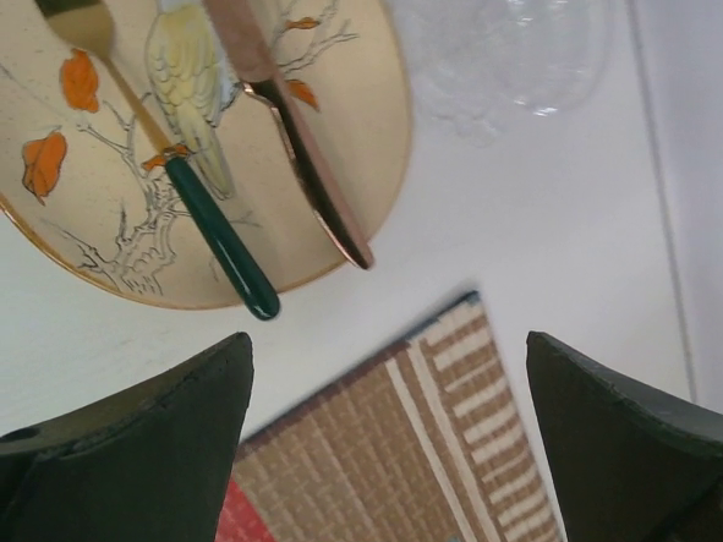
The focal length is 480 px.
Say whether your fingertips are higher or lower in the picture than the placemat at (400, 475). The fingertips are higher in the picture.
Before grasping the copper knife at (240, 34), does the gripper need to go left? yes
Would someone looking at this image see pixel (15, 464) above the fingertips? No.
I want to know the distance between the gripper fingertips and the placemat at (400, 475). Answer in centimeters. The placemat at (400, 475) is 20.5 centimeters away.
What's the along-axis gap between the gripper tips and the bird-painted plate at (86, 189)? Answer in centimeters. That'd be 8.3 centimeters.
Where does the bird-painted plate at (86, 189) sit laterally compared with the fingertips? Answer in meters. Roughly 0.132 meters to the left for the bird-painted plate at (86, 189).
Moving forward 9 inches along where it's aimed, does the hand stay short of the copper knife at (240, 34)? no
